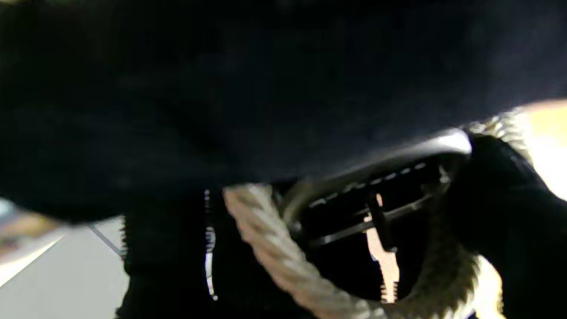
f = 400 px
In the real scene, pixel (149, 222) and pixel (136, 252) are separated by 0.9cm, point to point.
In the real scene, pixel (1, 317) and pixel (76, 233) are separated by 7.7cm, point to point.
In the real scene, pixel (115, 275) and pixel (43, 267) are separated by 5.1cm, point to point.
Seen from the camera, pixel (1, 317) lies at a depth of 32.1cm.
